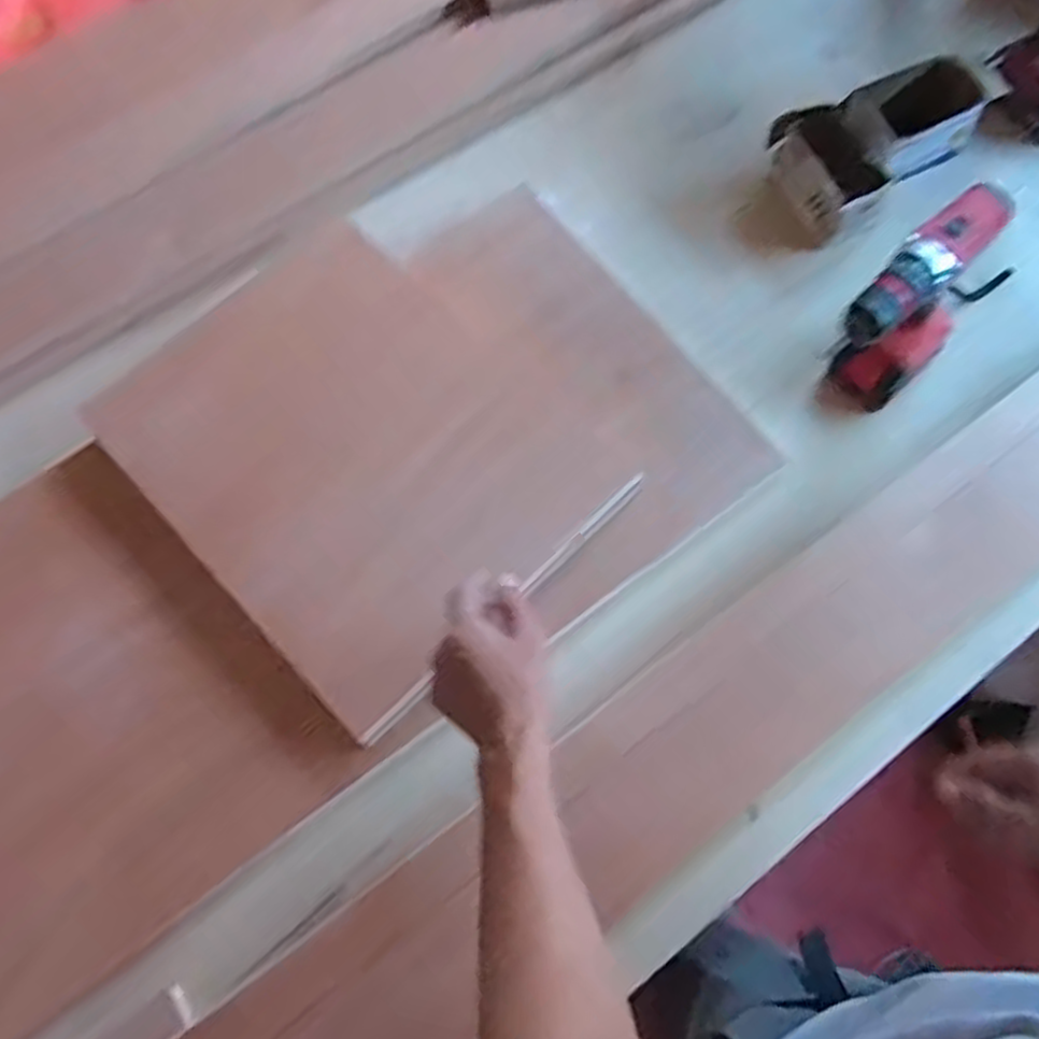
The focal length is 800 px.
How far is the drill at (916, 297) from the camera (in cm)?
76.8
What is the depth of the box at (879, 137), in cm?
95.0
